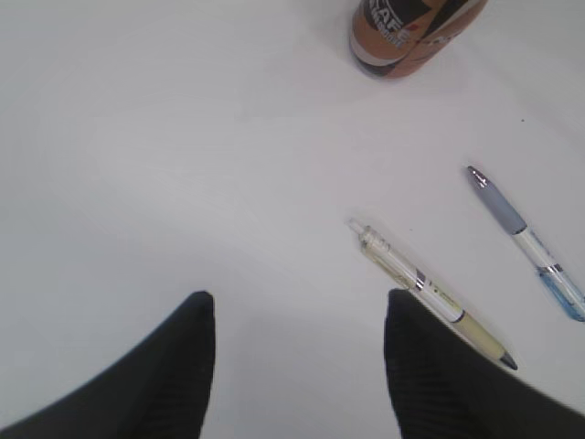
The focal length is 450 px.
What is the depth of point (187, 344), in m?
0.093
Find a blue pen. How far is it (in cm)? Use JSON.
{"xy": [571, 299], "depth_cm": 31.6}
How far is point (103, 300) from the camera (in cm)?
27.1
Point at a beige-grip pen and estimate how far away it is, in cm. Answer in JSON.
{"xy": [377, 249], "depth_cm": 29.3}
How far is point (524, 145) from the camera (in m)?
0.328
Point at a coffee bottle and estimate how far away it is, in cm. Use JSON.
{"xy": [397, 34], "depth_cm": 25.2}
